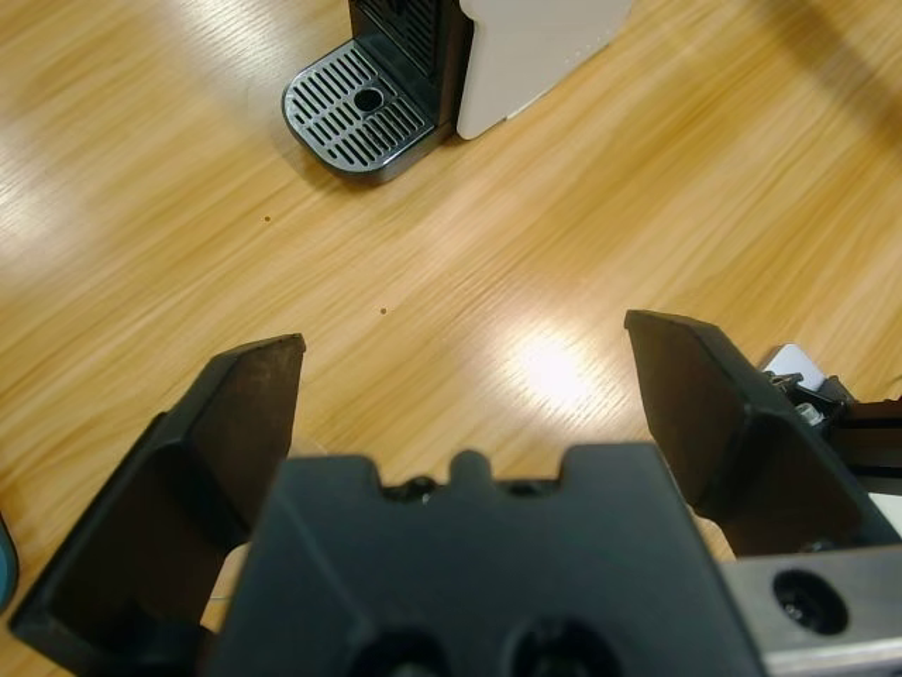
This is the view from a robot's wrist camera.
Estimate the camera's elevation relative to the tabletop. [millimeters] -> 276mm
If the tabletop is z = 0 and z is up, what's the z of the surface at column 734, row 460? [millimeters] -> 205mm
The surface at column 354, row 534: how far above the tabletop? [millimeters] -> 224mm
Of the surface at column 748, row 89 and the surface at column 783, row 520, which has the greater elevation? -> the surface at column 783, row 520
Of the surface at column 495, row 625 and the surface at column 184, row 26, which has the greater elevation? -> the surface at column 495, row 625
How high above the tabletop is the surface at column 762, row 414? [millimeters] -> 213mm
